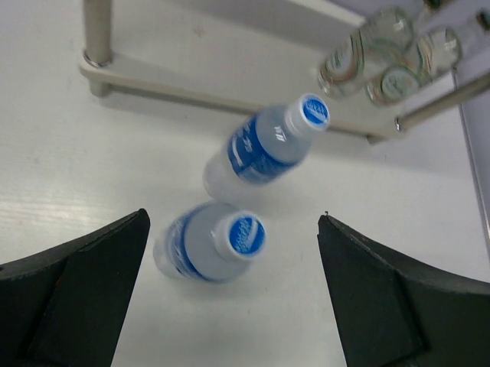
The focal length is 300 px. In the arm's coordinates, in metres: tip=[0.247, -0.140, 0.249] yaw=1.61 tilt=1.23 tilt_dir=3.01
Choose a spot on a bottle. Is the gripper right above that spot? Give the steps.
Bottle: at (211, 244)
Where the gripper would land: (189, 239)
Offset right in the image ≈ 0.011 m
Offset up in the image ≈ -0.004 m
Image right, in the arm's axes = (cos(yaw), sin(yaw)) = (cos(1.61), sin(1.61)) = (-0.039, 0.999)
Image up, in the arm's axes = (-sin(yaw), cos(yaw)) = (-0.999, -0.039)
Move = offset right × image right + offset up × image up = 0.011 × (-0.039, 0.999) + (-0.004) × (-0.999, -0.039) = (0.004, 0.011) m
New position = tip + move = (0.247, -0.140) + (0.004, 0.011) = (0.251, -0.129) m
Distance to move = √(0.004² + 0.011²) = 0.012 m
Lined up (within 0.02 m)? 0.012 < 0.02, so yes
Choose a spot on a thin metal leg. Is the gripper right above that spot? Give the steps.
Thin metal leg: at (101, 22)
Where the gripper would land: (189, 239)
Offset right in the image ≈ -0.088 m
Offset up in the image ≈ 0.192 m
Image right, in the arm's axes = (cos(yaw), sin(yaw)) = (cos(1.61), sin(1.61)) = (-0.039, 0.999)
Image up, in the arm's axes = (-sin(yaw), cos(yaw)) = (-0.999, -0.039)
Move = offset right × image right + offset up × image up = -0.088 × (-0.039, 0.999) + 0.192 × (-0.999, -0.039) = (-0.188, -0.095) m
New position = tip + move = (0.247, -0.140) + (-0.188, -0.095) = (0.059, -0.235) m
Distance to move = √((-0.188)² + (-0.095)²) = 0.211 m
Lined up (within 0.02 m)? 0.211 ≥ 0.02, so no
